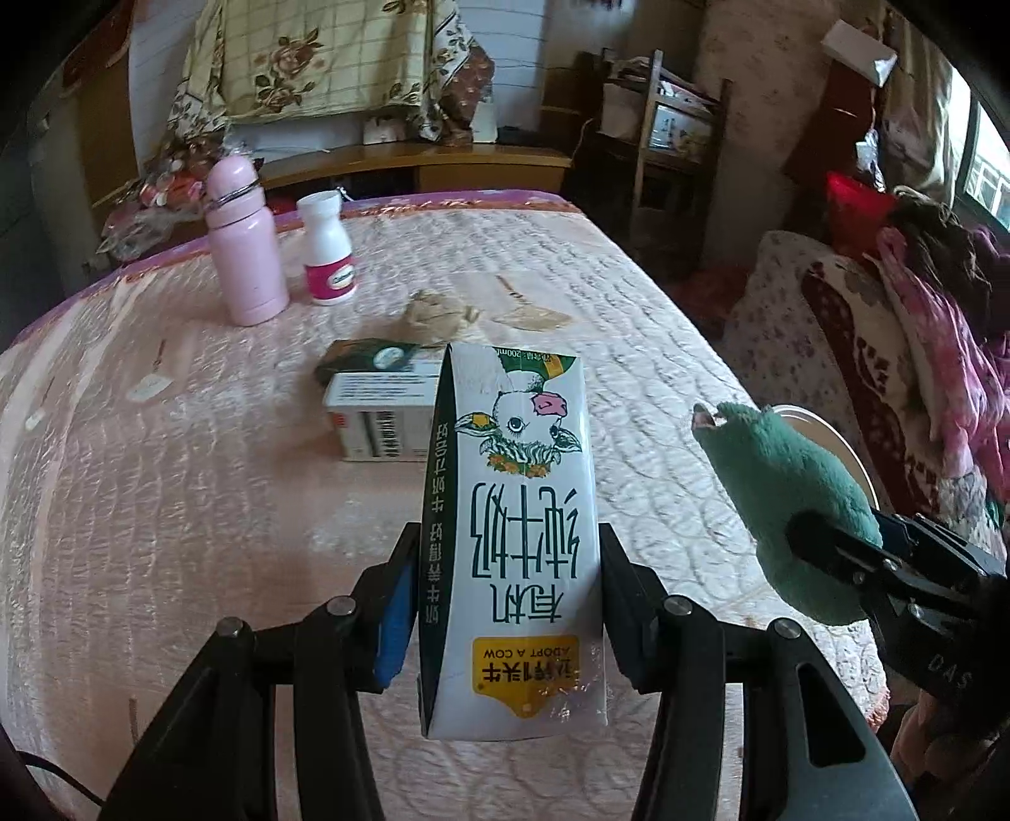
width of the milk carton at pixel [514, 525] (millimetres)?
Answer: Probably around 47 mm.
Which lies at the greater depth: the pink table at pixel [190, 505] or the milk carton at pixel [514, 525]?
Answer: The pink table is deeper.
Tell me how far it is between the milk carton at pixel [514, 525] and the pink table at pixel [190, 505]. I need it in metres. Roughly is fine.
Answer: It's about 0.24 m.
